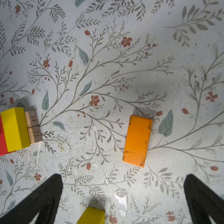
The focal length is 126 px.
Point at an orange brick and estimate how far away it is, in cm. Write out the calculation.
Location: (137, 140)
Edge pixels: (132, 164), (141, 117)
Apparent size = √((141 - 132)² + (164 - 117)²) = 48 px
True size ≈ 5.8 cm
Distance = focal length · true size / apparent size = 126 · 5.8 / 48 = 15.2 cm
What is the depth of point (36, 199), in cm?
6.8
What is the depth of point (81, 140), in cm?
19.5
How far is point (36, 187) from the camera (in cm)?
21.9
